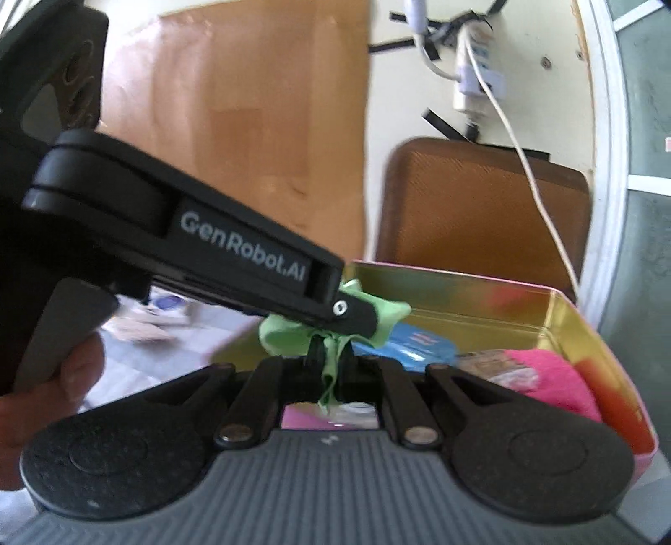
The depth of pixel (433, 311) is four hundred five millimetres.
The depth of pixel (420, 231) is four hundred forty-three millimetres.
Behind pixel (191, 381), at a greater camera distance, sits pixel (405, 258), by three hundred eighty-two millimetres.
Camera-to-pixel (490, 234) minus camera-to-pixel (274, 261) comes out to three hundred thirty-eight millimetres.
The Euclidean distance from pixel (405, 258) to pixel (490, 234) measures one hundred thirty-six millimetres.
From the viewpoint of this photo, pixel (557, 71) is three hundred thirty-six millimetres away.
